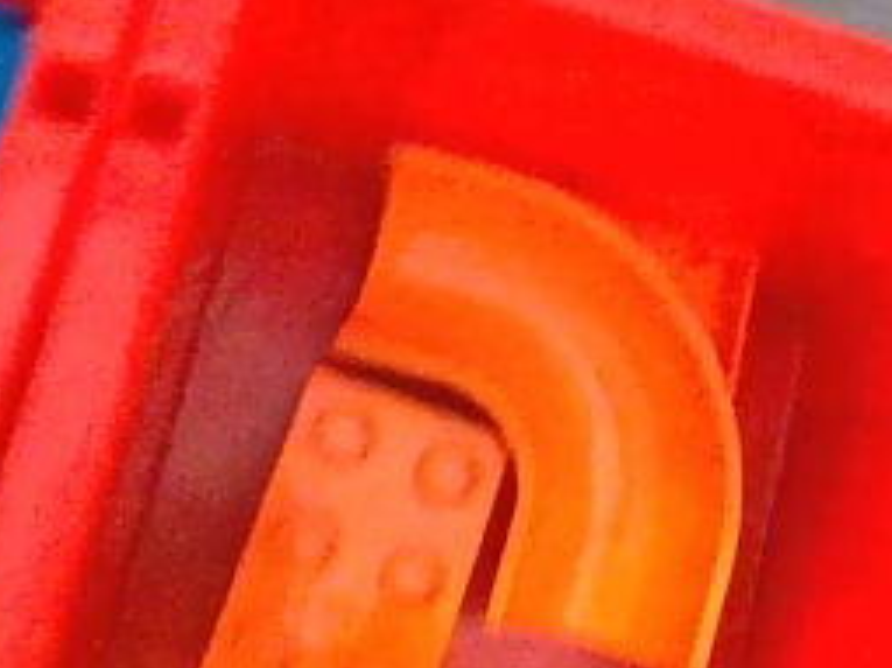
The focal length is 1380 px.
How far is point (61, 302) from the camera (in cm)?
13.8
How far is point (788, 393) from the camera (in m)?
0.23
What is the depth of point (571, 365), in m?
0.20
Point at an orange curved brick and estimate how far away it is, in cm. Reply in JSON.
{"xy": [596, 382], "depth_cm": 20.1}
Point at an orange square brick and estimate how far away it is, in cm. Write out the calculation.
Location: (358, 564)
Edges: (252, 530), (460, 602)
Apparent size = √((460 − 252)² + (602 − 530)²) = 220 px
Physical size ≈ 3.1 cm
Depth = focal length × physical size / apparent size = 1380 × 3.1 / 220 = 19.4 cm
